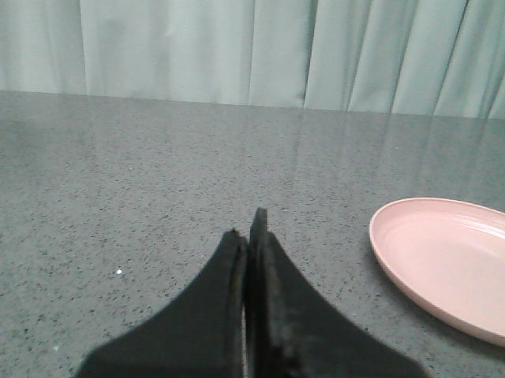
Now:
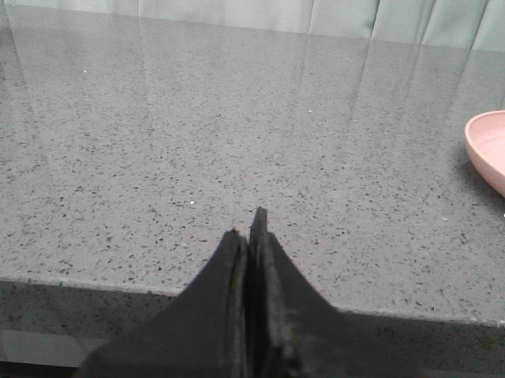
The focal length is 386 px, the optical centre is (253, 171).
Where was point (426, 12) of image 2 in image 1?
[349, 85]
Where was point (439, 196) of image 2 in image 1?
[347, 291]
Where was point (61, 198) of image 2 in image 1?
[21, 333]
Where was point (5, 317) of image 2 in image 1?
out of view
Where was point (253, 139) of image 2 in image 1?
[194, 242]
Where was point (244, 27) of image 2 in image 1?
[189, 101]
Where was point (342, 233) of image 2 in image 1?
hidden
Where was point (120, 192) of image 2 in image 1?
[73, 320]
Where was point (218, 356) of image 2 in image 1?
on the gripper
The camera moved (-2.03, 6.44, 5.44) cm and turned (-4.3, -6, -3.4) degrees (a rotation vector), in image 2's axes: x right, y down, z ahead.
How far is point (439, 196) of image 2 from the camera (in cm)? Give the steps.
Match in image 1: (347, 291)
Lens distortion: small
Without the rotation = (347, 291) rotated by (4.3, 6, 3.4) degrees = (382, 270)
Disparity in y = 270 - 196 = 74 px
Pixels from centre = 270 - 171 = 99 px
Depth = (focal length × move down - pixels from centre × move ahead) / disparity = (386 × 6.44 - 99 × 5.44) / 74 = (2485.84 - 538.56) / 74 = 1947.28 / 74 = 26.3 cm
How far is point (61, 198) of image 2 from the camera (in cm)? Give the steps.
Match in image 1: (21, 333)
Lens distortion: small
Without the rotation = (21, 333) rotated by (4.3, 6, 3.4) degrees = (71, 281)
Disparity in y = 281 - 198 = 83 px
Pixels from centre = 281 - 171 = 110 px
Depth = (focal length × move down - pixels from centre × move ahead) / disparity = (386 × 6.44 - 110 × 5.44) / 83 = (2485.84 - 598.4) / 83 = 1887.44 / 83 = 22.7 cm
